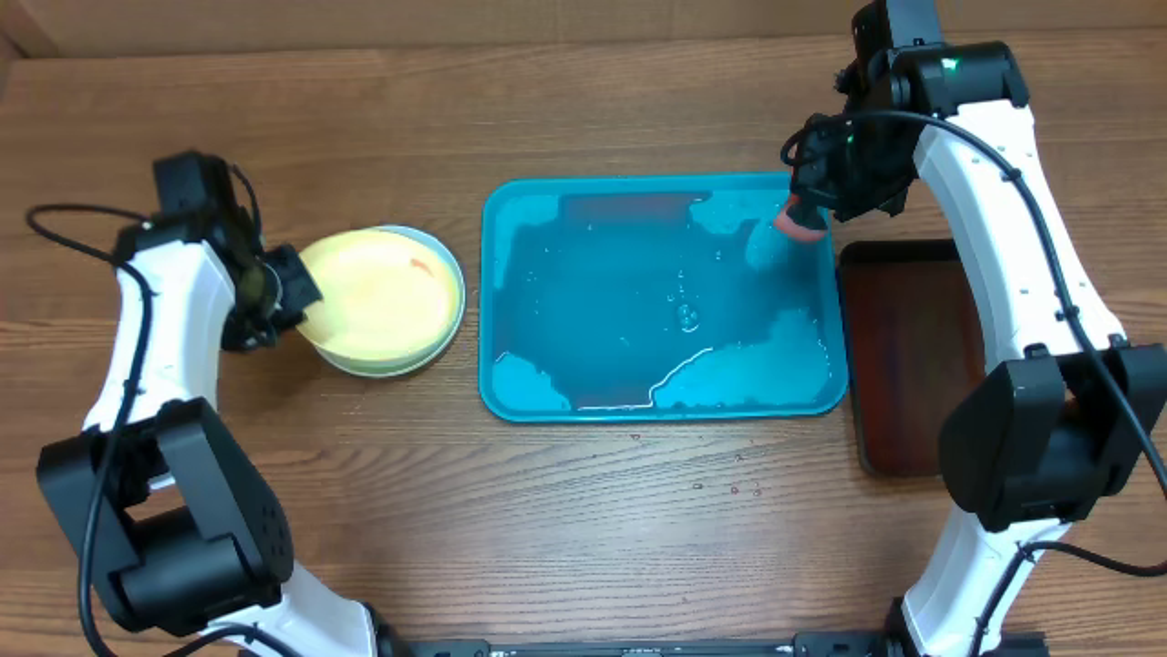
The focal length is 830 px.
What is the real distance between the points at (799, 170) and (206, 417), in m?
0.507
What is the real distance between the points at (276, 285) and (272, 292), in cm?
1.1
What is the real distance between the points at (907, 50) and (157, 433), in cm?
56.1
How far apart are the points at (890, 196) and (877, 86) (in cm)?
17.0
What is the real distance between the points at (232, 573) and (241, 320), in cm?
33.7
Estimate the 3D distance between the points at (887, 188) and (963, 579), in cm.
33.2
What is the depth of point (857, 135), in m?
0.673
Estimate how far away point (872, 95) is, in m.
0.594
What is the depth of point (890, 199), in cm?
73.0
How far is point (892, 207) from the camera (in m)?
0.729
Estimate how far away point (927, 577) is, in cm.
65.2
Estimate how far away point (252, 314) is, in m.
0.744
